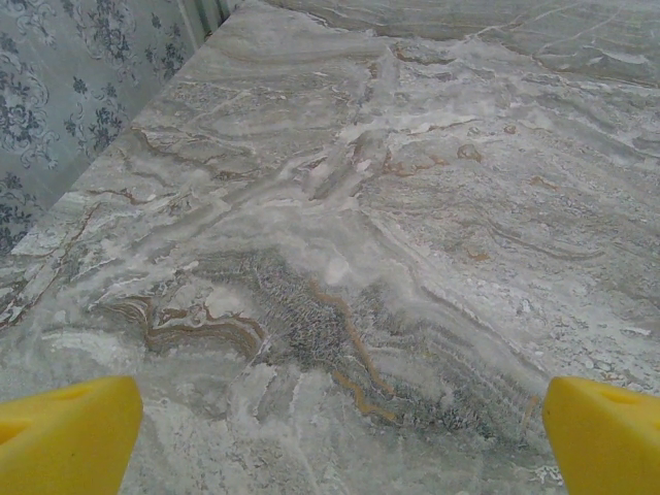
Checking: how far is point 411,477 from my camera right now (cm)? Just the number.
13.4
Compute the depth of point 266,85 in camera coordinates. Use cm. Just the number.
30.4
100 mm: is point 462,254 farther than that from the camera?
yes
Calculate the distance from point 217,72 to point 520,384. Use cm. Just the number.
30.7
